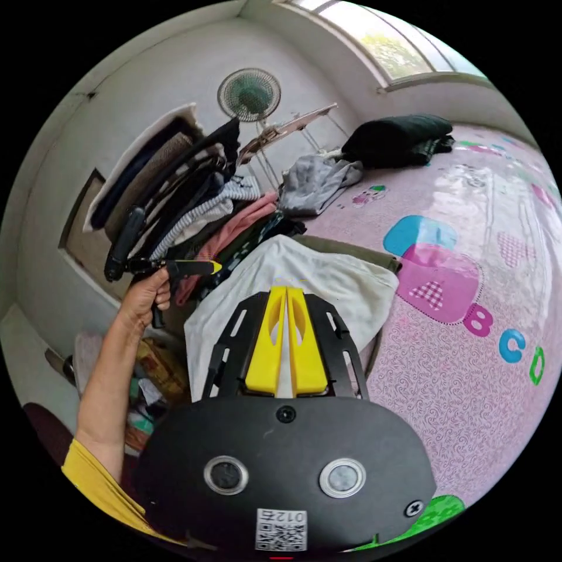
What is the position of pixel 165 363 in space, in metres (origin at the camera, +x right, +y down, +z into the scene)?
(-1.442, 0.966, 1.646)

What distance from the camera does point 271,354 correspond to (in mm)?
72

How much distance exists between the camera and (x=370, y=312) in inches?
7.80

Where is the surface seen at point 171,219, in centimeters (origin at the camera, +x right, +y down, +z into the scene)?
(-28.0, -17.4, 34.9)

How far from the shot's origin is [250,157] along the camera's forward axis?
2.610 ft

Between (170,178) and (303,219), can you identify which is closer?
(170,178)

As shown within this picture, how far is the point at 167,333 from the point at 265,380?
243.2 centimetres

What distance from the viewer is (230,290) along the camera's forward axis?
39.1 cm

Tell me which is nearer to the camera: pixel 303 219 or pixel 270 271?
pixel 270 271

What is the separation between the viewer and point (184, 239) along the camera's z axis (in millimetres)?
387

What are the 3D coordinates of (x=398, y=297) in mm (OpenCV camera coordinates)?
(193, 18, 228)

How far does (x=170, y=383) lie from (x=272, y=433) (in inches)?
94.69

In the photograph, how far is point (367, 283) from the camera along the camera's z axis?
218mm

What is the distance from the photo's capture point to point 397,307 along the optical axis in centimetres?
22.1

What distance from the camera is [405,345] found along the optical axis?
182mm

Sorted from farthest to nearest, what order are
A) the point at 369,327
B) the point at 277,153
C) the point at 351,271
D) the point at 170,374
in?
the point at 170,374
the point at 277,153
the point at 351,271
the point at 369,327

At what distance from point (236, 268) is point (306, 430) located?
449mm

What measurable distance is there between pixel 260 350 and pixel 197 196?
1.376 feet

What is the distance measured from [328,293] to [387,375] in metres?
0.146

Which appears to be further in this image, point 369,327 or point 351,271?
point 351,271

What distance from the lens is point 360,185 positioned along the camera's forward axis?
553 mm

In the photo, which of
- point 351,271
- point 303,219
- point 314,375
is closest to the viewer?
point 314,375

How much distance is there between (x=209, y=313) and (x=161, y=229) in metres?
0.257
